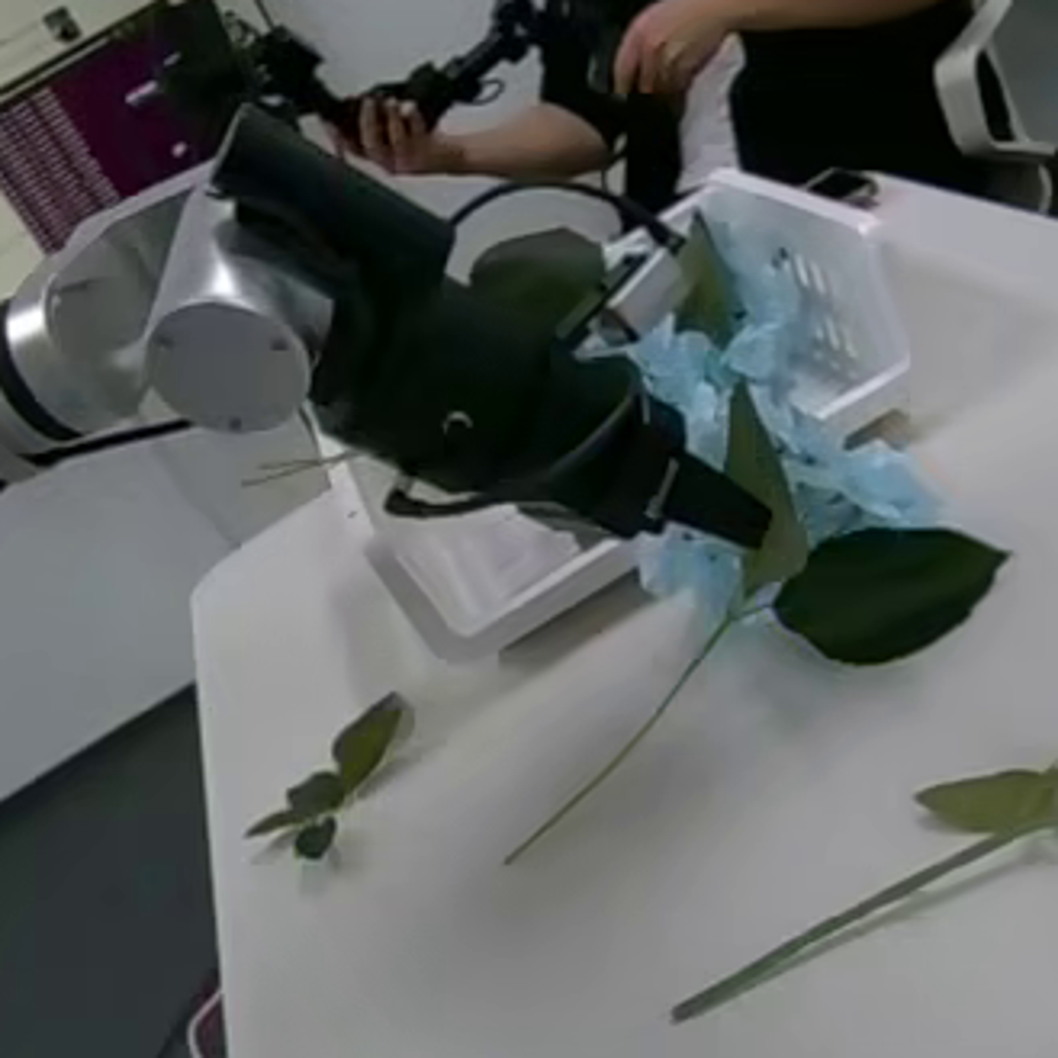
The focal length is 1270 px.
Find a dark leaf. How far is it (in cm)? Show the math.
Location: (860, 599)
Edges: (779, 598), (982, 598)
Size in pixels = 982 - 779 = 203 px
Real size ≈ 10.2 cm
Depth = focal length · real size / size in pixels = 1270 · 10.2 / 203 = 63.8 cm
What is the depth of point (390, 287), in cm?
51.8
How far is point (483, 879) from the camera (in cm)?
66.1
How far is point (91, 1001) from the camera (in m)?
2.085
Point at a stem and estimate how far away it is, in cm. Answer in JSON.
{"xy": [721, 628], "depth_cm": 70.7}
